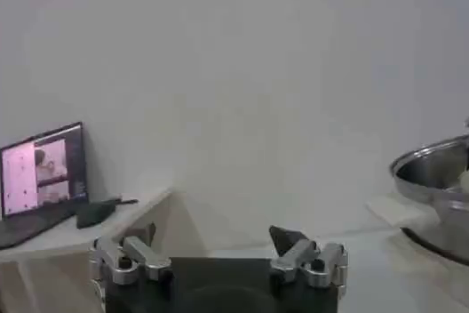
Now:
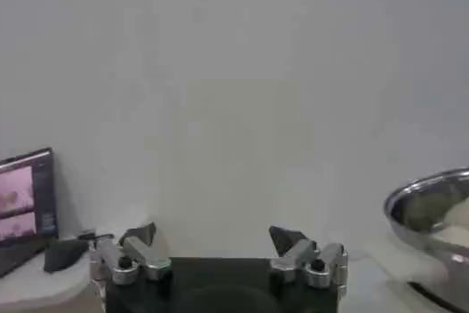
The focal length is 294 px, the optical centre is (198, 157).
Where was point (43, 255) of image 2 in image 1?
[75, 215]
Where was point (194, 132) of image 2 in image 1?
[214, 105]
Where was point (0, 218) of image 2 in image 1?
[38, 186]
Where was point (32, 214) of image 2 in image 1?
[66, 183]
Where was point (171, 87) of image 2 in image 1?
[193, 62]
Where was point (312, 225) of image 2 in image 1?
[328, 196]
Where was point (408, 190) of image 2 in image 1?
[418, 154]
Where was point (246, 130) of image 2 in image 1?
[264, 102]
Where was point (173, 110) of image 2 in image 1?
[194, 84]
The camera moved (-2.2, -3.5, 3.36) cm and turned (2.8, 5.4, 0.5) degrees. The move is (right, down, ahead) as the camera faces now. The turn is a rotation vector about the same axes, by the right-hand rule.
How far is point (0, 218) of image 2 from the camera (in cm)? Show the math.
In image 1: (38, 186)
Lens distortion: small
With the camera's turn undone = (38, 186) rotated by (-2.8, -5.4, -0.5) degrees = (-1, 204)
Parallax in y = 204 - 218 = -14 px
Pixels from centre = 204 - 157 = 47 px
Depth = (focal length * move down - pixels from centre * move ahead) / parallax = (294 * (-3.5) - 47 * 3.36) / (-14) = (-1029 - 157.92) / (-14) = -1186.92 / (-14) = 84.8 cm
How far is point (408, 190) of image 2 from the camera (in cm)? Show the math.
In image 1: (418, 154)
Lens distortion: small
With the camera's turn undone = (418, 154) rotated by (-2.8, -5.4, -0.5) degrees = (378, 166)
Parallax in x = 378 - 408 = -30 px
Pixels from centre = 378 - 198 = 180 px
Depth = (focal length * move right - pixels from centre * move ahead) / parallax = (294 * (-2.2) - 180 * 3.36) / (-30) = (-646.8 - 604.8) / (-30) = -1251.6 / (-30) = 41.7 cm
